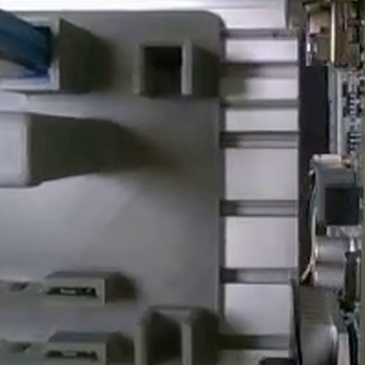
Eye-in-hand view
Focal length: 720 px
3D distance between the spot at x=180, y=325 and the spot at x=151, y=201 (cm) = 7.3
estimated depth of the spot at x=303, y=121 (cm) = 39.2
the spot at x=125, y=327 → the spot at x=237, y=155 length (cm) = 11.9
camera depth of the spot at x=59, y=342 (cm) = 41.3
